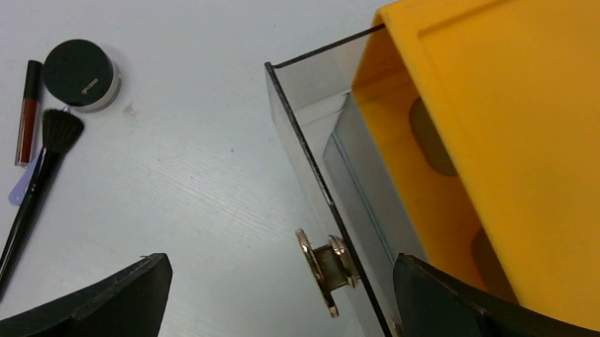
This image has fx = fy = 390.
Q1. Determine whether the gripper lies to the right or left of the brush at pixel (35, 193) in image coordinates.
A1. right

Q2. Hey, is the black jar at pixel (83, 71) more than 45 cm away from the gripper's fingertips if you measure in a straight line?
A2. no

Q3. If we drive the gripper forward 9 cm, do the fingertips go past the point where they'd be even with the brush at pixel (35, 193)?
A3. no

